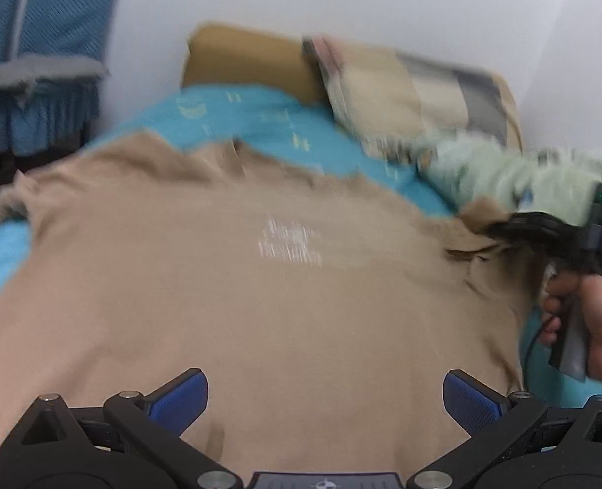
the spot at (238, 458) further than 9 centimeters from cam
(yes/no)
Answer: yes
